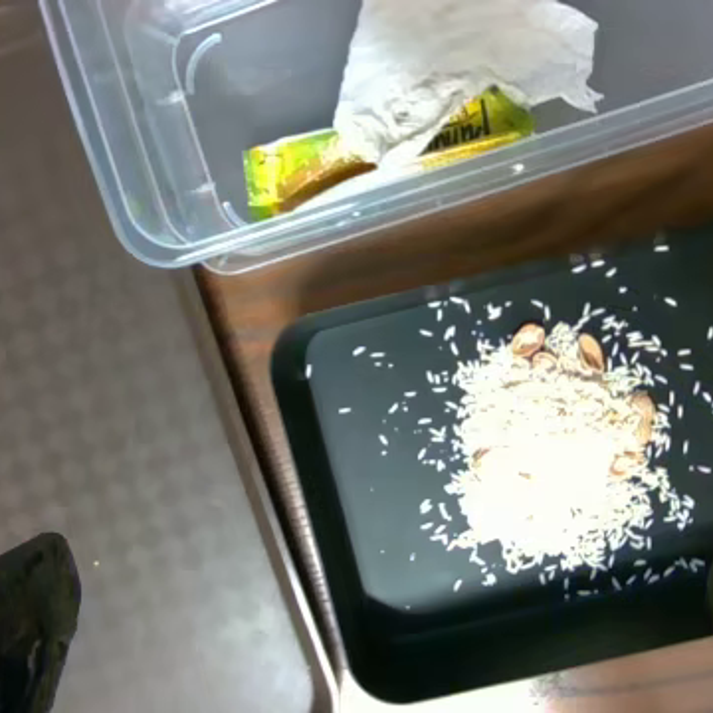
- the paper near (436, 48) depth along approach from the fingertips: 24.2 centimeters
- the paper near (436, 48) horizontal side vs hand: Right
